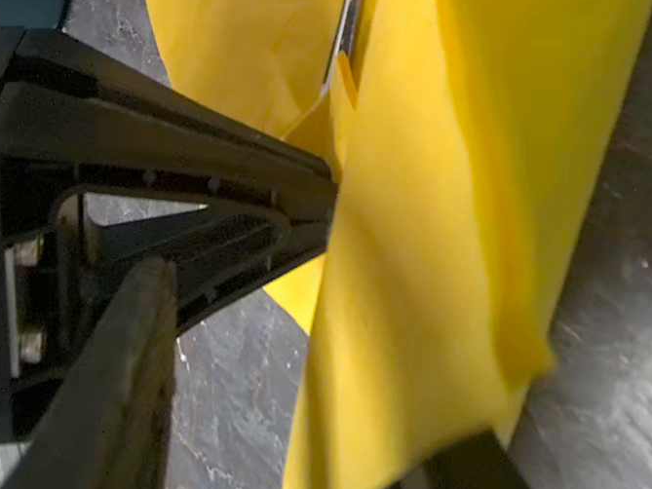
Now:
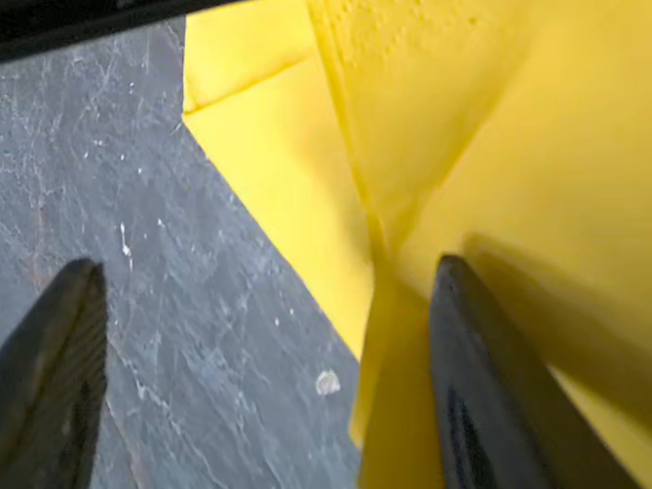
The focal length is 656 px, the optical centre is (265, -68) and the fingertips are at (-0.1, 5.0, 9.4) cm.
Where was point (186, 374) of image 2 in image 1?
[239, 440]
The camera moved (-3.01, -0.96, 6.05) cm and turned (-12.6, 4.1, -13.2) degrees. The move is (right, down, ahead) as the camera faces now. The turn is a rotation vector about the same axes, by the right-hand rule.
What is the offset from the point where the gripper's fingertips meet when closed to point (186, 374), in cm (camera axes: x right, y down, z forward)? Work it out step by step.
Same point in image 1: (239, 440)
Lens distortion: small
With the camera's turn undone = (239, 440) rotated by (12.6, -4.1, 13.2) degrees = (111, 224)
Disparity in y = 224 - 374 = -150 px
Pixels from centre = 224 - (-68) = 292 px
Depth = (focal length × move down - pixels from centre × move ahead) / disparity = (656 × (-0.96) - 292 × 6.05) / (-150) = (-629.76 - 1766.6) / (-150) = -2396.36 / (-150) = 16.0 cm
Right of the camera ≈ -1.9 cm
Down from the camera ≈ 10.1 cm
Offset = (right, down, depth) - fingertips = (-1.9, 10.1, 16.0) - (-0.1, 5.0, 9.4) = (-1.8, 5.1, 6.6) cm
Between the fingers? no
